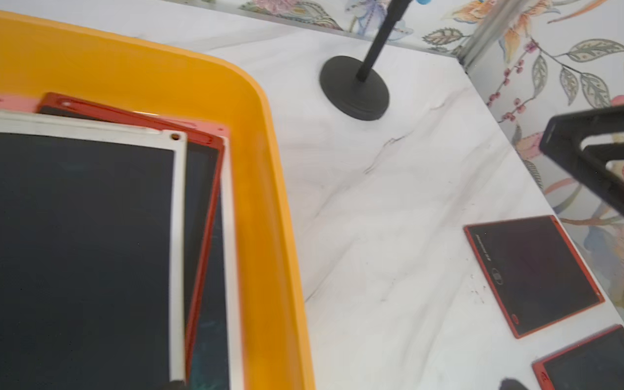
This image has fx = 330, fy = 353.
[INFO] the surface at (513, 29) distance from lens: 66.7 cm.
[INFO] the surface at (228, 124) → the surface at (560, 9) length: 64.6 cm.
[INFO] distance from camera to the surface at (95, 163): 28.3 cm.
